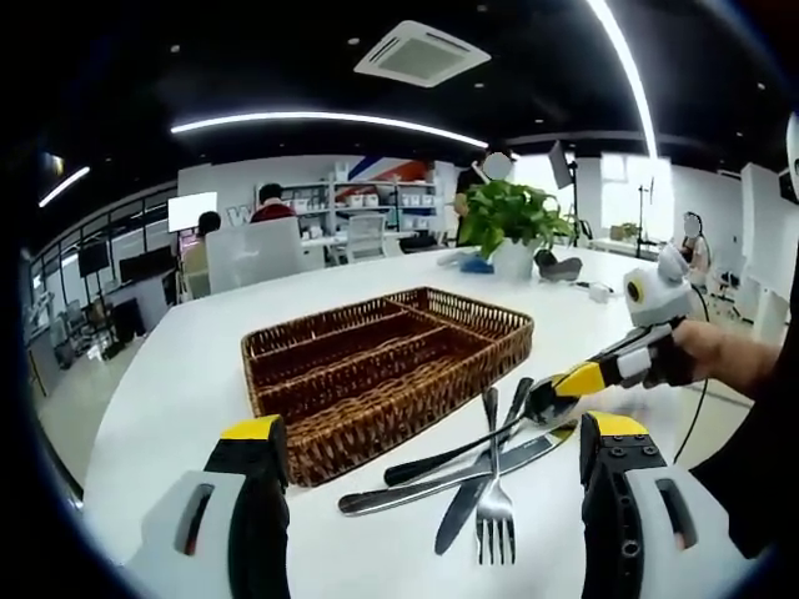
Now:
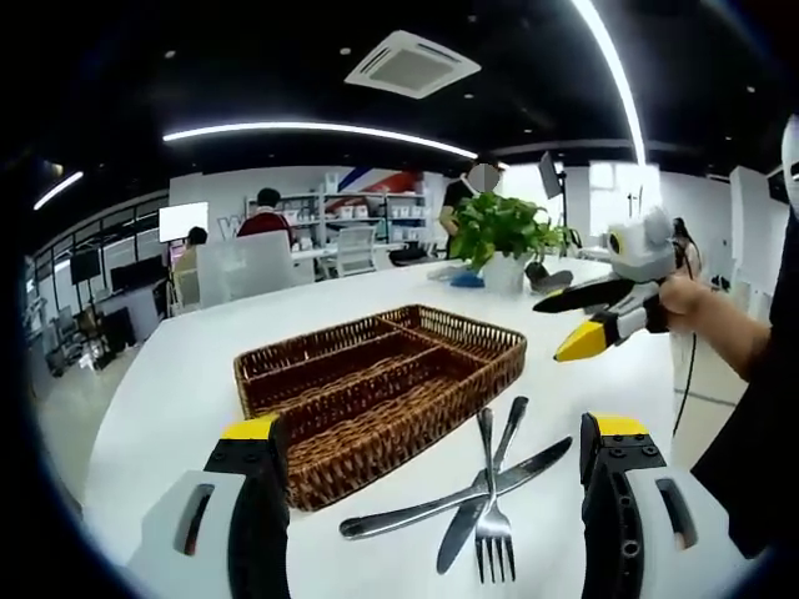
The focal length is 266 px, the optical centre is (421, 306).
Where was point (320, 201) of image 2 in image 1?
[330, 190]
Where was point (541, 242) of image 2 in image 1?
[550, 229]
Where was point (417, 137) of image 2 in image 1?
[427, 126]
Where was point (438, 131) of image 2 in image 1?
[449, 120]
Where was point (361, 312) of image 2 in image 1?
[369, 294]
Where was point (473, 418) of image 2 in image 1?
[478, 398]
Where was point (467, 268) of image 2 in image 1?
[477, 255]
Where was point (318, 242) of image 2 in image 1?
[328, 231]
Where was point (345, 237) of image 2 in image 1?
[355, 225]
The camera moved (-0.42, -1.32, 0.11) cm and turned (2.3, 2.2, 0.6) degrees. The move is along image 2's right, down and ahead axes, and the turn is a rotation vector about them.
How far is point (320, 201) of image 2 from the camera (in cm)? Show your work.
Match in image 1: (330, 190)
Lens distortion: too large to triangulate
Depth ≈ 424.6 cm
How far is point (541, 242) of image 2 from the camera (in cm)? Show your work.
Match in image 1: (550, 229)
Lens distortion: too large to triangulate
Depth ≈ 67.8 cm
